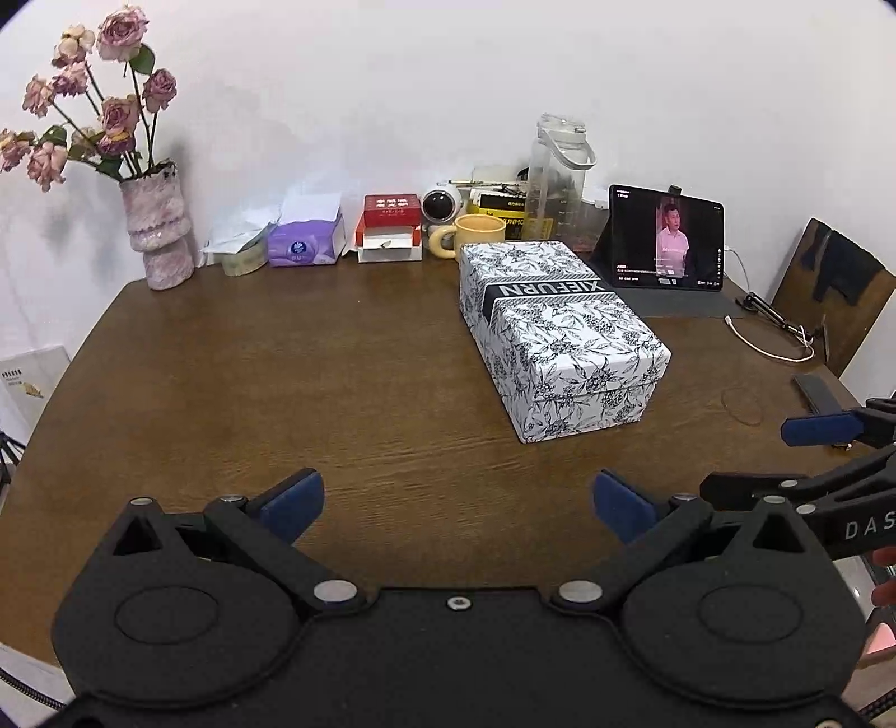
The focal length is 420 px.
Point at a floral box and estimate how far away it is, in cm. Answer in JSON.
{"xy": [570, 360], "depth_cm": 37.8}
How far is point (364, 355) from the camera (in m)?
0.530
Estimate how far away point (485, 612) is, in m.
0.057
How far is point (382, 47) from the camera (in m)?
0.576
